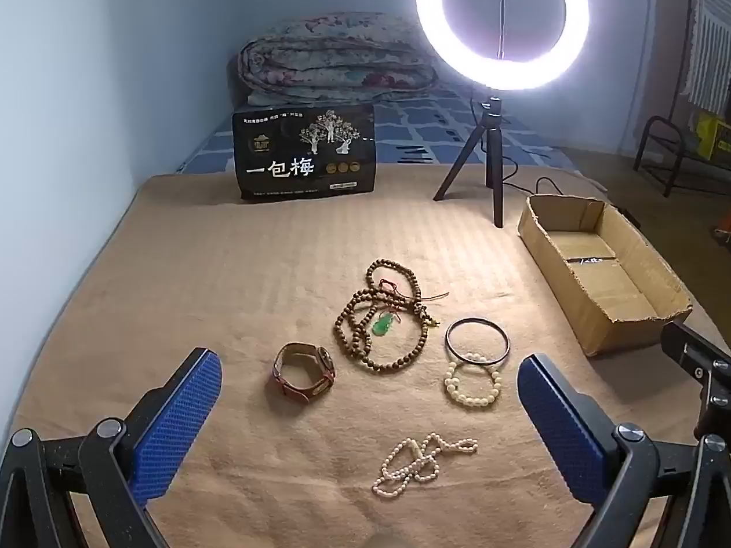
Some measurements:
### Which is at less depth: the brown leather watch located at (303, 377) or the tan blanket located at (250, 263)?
Should be the brown leather watch.

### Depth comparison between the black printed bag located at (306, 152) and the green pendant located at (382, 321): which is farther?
The black printed bag is farther.

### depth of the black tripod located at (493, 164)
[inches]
21.0 in, roughly.

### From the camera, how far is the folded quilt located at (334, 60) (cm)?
110.2 cm, roughly.

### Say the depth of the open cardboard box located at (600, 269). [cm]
About 44.8 cm from the camera.

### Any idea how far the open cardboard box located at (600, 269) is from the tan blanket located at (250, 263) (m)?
Best guess: 0.504 m.

